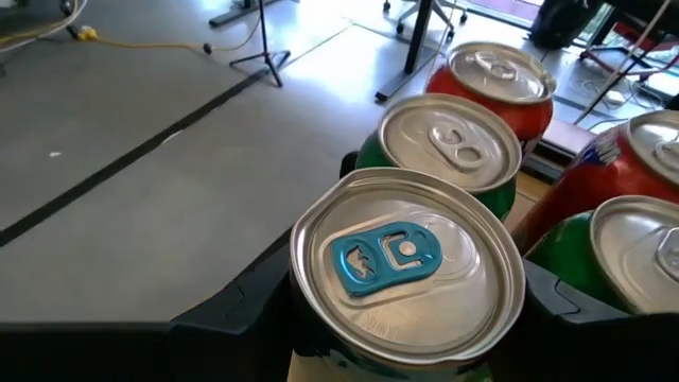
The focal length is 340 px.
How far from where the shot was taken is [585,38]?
2.751 m

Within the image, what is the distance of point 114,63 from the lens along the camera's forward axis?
6.543 ft

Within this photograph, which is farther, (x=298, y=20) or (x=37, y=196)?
(x=298, y=20)

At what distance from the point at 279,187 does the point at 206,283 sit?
51.4cm

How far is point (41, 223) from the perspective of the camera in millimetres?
1285

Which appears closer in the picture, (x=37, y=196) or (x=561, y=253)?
(x=561, y=253)

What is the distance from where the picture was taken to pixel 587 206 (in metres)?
0.153

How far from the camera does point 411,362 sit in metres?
0.062

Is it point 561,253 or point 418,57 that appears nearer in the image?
point 561,253

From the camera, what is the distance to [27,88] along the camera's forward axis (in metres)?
1.765

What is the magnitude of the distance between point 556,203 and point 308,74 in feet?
7.019

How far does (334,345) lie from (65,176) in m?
1.795

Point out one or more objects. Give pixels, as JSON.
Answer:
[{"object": "yellow cable", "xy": [139, 45]}]

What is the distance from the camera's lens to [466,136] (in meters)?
0.126

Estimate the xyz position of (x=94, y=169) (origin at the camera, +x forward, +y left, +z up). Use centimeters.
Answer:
(147.2, 107.3, 11.0)

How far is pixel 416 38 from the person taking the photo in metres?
2.117

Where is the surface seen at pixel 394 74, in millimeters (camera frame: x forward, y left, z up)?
(2246, -337, 785)

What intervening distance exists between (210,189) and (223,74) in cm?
91.5
